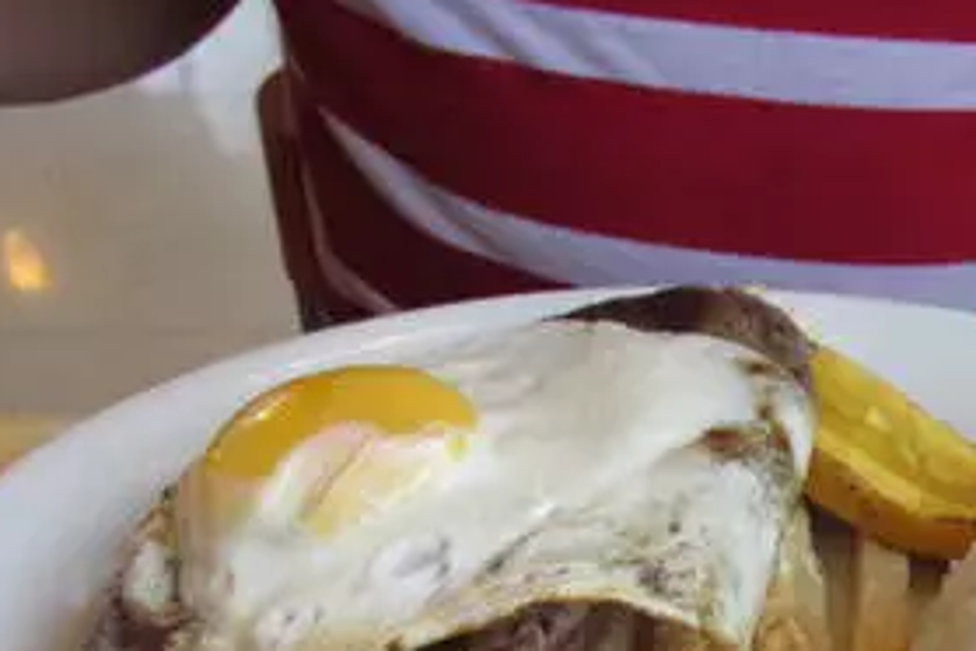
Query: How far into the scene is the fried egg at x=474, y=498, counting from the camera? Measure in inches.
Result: 21.2 inches
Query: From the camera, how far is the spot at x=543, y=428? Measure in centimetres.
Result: 55.2 centimetres
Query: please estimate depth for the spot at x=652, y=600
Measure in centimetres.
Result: 52.3 centimetres
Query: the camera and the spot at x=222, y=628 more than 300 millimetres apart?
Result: yes
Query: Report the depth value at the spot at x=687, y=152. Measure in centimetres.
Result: 65.0 centimetres
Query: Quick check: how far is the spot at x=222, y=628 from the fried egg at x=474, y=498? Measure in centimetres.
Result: 5.0 centimetres
